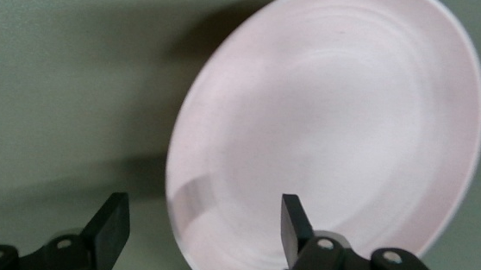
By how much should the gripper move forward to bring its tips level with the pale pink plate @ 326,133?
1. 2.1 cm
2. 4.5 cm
2
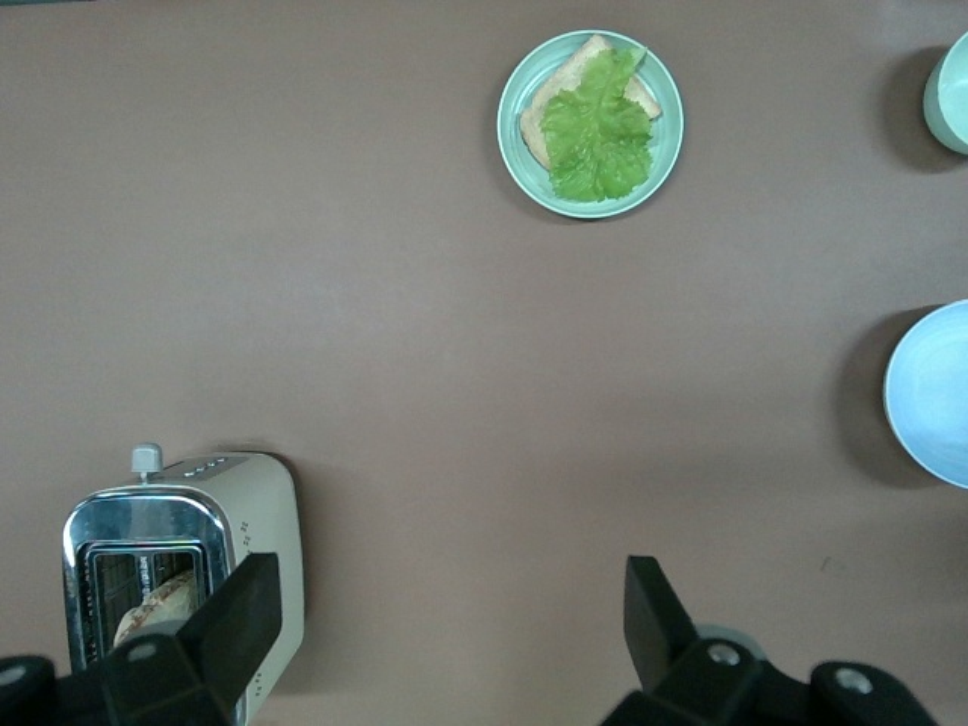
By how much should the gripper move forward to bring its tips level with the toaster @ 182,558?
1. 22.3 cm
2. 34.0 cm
2
